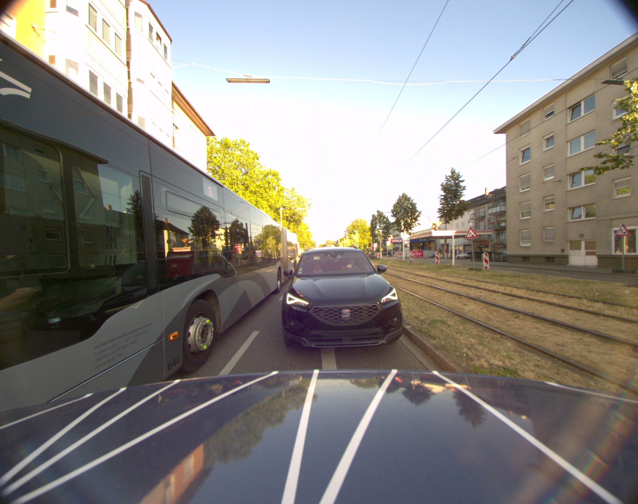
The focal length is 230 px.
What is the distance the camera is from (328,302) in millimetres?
3199

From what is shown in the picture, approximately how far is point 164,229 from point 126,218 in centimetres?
57

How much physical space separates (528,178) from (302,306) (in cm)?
2917

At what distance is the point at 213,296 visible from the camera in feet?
11.5

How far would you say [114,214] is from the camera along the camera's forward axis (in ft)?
6.17

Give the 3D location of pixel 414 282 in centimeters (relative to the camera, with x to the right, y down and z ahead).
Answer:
(481, 154, 1163)

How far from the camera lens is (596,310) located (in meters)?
6.01

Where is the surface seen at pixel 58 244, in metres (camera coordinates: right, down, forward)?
(-1.72, -0.05, 1.51)

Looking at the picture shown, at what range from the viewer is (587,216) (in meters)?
19.4

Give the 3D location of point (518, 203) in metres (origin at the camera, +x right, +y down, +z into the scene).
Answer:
(20.18, -4.90, 23.65)

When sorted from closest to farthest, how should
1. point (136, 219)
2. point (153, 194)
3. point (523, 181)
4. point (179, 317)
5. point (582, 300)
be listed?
point (136, 219) → point (153, 194) → point (179, 317) → point (582, 300) → point (523, 181)

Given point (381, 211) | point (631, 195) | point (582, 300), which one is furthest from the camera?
point (381, 211)

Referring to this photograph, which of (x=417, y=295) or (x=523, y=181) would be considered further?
(x=523, y=181)

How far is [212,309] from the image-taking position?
137 inches

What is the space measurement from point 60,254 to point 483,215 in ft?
203

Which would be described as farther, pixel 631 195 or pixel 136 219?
pixel 631 195

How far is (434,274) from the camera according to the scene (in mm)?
15071

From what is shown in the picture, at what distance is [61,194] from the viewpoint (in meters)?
1.57

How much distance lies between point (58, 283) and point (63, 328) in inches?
18.2

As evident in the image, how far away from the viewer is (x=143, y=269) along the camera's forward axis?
2106 millimetres

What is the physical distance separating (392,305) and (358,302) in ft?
1.72

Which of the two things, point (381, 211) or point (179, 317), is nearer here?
point (179, 317)

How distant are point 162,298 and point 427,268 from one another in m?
19.6
